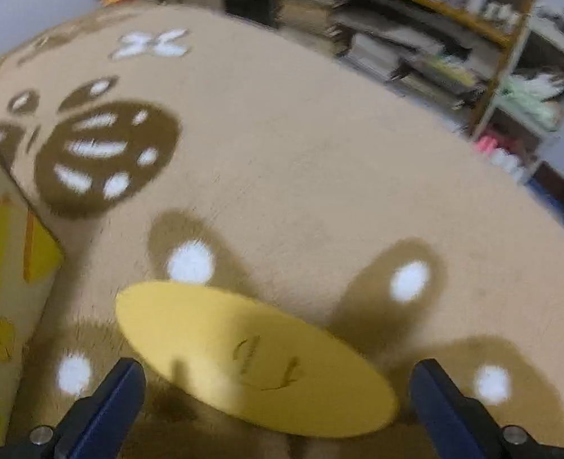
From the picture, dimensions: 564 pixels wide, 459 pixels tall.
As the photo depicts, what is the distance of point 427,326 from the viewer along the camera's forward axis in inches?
6.71

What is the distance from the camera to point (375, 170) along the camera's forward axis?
237 millimetres

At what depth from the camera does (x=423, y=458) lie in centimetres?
13.0

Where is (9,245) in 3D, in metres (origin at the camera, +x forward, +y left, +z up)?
(0.120, 0.121, -0.003)

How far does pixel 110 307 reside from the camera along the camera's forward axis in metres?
0.16

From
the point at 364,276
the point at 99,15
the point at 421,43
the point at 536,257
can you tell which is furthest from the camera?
the point at 421,43

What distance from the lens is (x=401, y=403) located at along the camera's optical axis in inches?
5.73

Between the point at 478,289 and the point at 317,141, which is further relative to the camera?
the point at 317,141

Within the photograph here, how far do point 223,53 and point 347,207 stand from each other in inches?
8.65

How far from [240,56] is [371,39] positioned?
0.72 meters

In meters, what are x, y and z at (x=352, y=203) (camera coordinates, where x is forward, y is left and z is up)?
(0.215, -0.044, 0.016)

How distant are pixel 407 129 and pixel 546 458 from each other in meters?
0.27

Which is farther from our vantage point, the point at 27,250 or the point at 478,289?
the point at 478,289

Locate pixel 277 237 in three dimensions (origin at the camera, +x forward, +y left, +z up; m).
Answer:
(0.193, 0.002, -0.004)

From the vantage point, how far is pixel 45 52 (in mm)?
339

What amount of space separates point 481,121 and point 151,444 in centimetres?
96.2

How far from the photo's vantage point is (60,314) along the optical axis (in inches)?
6.01

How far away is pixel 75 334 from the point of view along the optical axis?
148mm

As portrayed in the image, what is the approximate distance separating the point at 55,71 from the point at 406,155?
0.36 meters

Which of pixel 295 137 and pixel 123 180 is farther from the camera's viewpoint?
pixel 295 137

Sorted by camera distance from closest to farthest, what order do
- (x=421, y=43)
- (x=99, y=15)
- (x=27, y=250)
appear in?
(x=27, y=250) < (x=99, y=15) < (x=421, y=43)

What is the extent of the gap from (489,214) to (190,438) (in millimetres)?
246

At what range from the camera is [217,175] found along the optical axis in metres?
0.21
